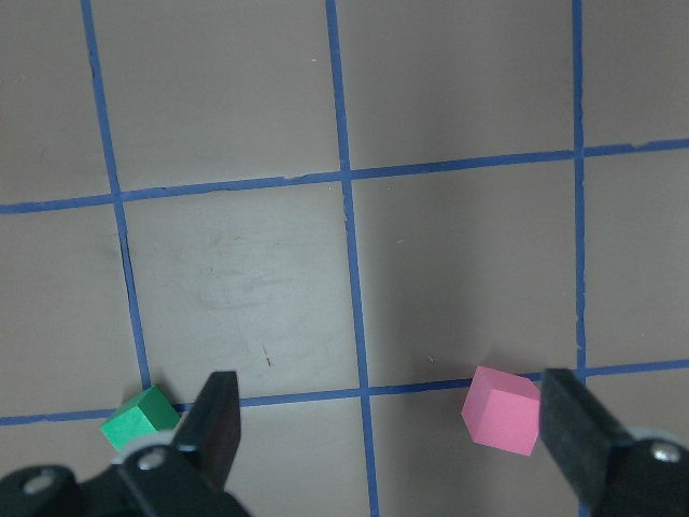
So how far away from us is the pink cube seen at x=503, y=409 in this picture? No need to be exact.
Maybe 49 cm.
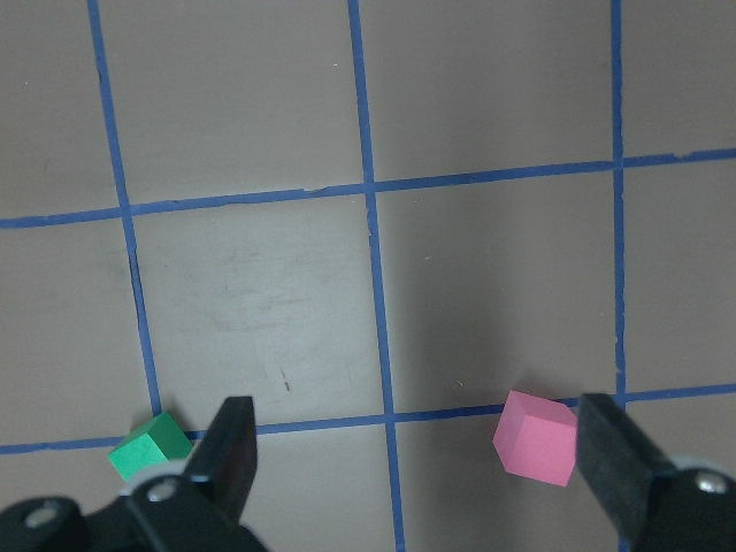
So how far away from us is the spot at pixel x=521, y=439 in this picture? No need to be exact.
Maybe 49 cm.
